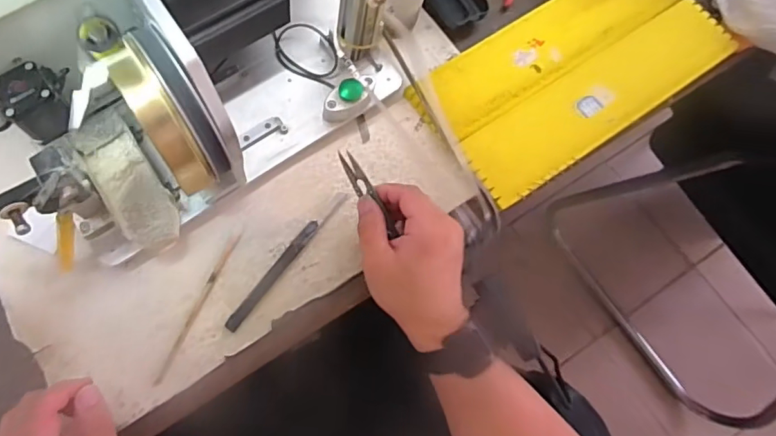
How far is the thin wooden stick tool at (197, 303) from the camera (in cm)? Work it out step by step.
Opposite edges: (238, 232), (154, 385)
Actual size across the line of sight ≈ 16.4 cm
Apparent size = √((238 - 154)² + (385 - 232)²) = 175 px
Focal length ≈ 510 px
Depth = focal length × actual size / apparent size = 510 × 16.4 / 175 = 47.8 cm
